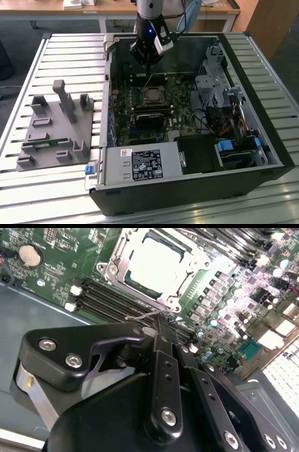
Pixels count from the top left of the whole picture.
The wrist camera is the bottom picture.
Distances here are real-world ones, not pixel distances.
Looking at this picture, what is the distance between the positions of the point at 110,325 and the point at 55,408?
0.054 metres

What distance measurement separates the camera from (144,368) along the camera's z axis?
0.345ft

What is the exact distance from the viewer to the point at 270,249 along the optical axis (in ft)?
0.544

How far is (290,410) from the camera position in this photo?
6.63 inches

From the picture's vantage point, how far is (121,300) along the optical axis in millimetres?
208

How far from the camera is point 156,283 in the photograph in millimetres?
192

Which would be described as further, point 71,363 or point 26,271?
point 26,271

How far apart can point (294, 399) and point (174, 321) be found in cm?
13.8

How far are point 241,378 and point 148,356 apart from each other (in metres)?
0.174

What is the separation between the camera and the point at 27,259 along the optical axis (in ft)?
0.601

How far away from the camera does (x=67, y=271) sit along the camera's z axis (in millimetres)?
195

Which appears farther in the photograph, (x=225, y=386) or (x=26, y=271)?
(x=26, y=271)

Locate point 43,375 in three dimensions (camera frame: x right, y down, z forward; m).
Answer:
(-0.039, 0.014, 0.069)

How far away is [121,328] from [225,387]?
6.8 cm

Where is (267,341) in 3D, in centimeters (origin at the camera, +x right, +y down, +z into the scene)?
(13.0, 0.3, 20.2)

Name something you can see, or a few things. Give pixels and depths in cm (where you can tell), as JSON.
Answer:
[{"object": "cpu", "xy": [156, 263], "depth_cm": 18.2}, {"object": "thin wire lever", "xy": [149, 314]}, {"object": "lowered cover", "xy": [186, 286], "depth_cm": 19.6}]

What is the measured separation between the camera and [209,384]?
9.2 centimetres

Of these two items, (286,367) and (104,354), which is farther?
(286,367)
